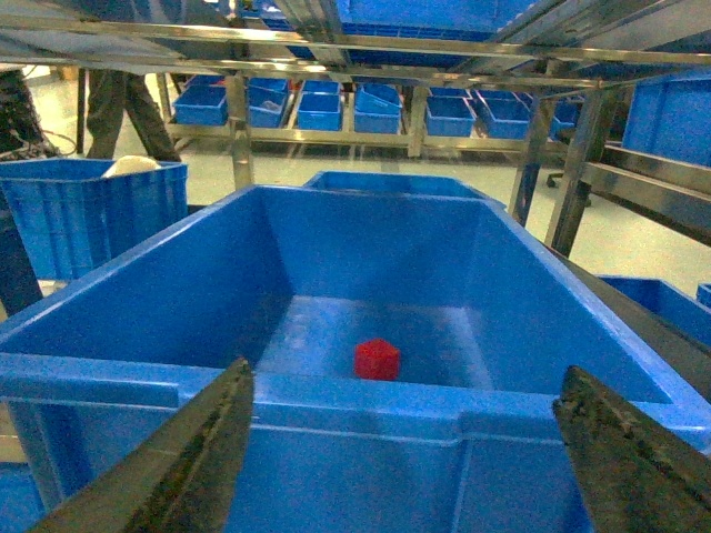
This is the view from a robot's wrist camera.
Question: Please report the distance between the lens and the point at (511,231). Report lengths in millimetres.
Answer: about 481 mm

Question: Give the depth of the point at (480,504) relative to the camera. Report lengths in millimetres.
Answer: about 216 mm

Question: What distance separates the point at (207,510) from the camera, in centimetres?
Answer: about 7.8 cm

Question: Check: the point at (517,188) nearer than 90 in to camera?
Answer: yes

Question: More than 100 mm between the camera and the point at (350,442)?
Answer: yes

